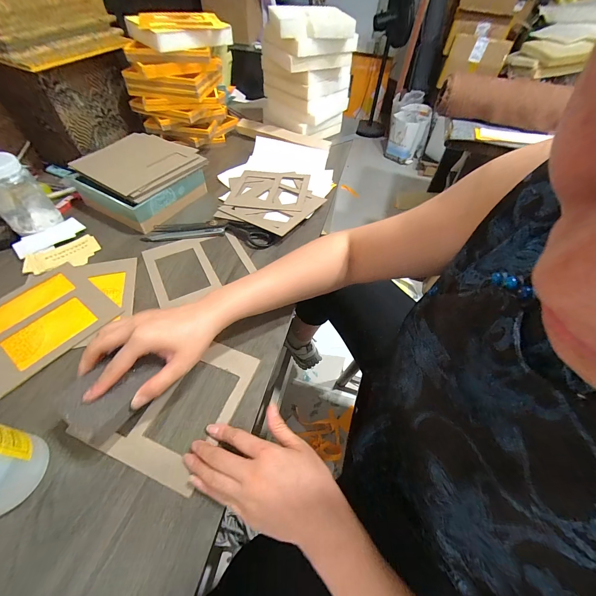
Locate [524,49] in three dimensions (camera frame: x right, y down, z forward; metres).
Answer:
(1.344, -1.477, 1.622)

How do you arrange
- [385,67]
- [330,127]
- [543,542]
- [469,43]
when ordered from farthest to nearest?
[385,67]
[469,43]
[330,127]
[543,542]

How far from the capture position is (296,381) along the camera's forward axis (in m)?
1.100

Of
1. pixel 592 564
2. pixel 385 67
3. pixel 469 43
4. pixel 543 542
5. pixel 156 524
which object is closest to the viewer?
pixel 592 564

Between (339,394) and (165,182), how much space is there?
3.027 ft

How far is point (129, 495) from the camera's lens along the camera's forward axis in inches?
11.25

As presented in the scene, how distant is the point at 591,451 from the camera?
14.4 centimetres

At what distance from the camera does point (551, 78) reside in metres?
1.639

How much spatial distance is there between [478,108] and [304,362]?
995 mm

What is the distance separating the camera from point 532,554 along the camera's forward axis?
16.9 centimetres

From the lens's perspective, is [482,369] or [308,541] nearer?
[482,369]

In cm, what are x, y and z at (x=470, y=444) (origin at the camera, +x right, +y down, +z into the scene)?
(13.7, 11.7, 21.7)

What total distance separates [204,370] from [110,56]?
689 millimetres

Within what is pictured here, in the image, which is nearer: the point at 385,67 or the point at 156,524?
the point at 156,524

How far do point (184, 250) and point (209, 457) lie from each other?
1.186 ft

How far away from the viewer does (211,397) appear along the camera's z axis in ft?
1.166

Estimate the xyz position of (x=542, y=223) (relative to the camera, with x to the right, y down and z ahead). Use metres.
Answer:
(0.184, -0.056, 0.205)

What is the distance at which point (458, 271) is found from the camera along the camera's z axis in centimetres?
27.1

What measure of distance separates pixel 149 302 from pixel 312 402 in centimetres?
79.2

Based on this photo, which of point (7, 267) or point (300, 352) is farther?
point (300, 352)

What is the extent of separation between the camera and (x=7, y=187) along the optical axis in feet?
1.445

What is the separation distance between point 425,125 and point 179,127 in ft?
6.809

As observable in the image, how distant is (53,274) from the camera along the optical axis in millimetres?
458
